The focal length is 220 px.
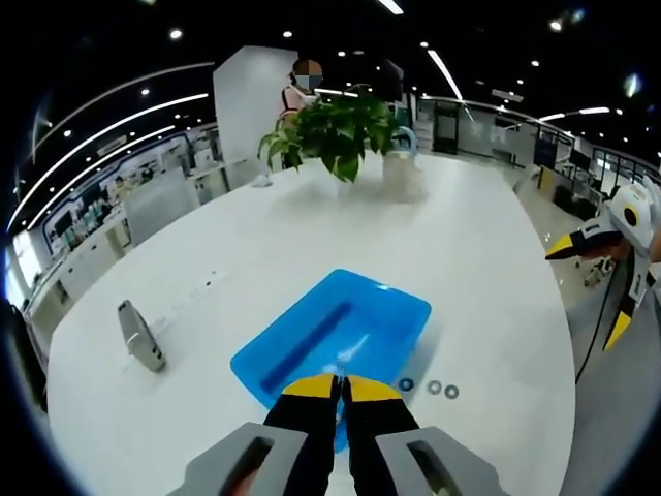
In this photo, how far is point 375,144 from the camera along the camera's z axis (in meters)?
0.51

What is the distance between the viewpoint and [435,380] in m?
0.19

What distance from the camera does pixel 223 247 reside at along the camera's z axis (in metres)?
0.44

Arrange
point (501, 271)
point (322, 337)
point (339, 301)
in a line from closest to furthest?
point (322, 337) → point (339, 301) → point (501, 271)

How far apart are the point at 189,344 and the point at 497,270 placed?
0.51 metres

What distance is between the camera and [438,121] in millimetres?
4365

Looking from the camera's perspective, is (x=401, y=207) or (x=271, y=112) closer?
(x=401, y=207)

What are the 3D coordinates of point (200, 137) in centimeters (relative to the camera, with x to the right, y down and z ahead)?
(-308.4, -283.2, 338.1)

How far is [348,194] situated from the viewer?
25.01 inches

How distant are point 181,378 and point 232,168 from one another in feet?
10.19

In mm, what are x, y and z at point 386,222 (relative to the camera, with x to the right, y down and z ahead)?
(99, -99, 469)

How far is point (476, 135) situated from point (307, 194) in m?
5.92

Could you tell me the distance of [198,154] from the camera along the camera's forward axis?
85.78 inches

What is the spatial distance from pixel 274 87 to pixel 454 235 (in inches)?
115.93

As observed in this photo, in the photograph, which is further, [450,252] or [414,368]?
[450,252]

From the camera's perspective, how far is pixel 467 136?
13.902 ft

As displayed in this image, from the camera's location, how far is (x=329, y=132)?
467 millimetres

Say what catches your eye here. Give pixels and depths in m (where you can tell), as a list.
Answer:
- blue container (341, 331): 0.252 m
- grey block (139, 335)
- potted plant (336, 128): 0.432 m
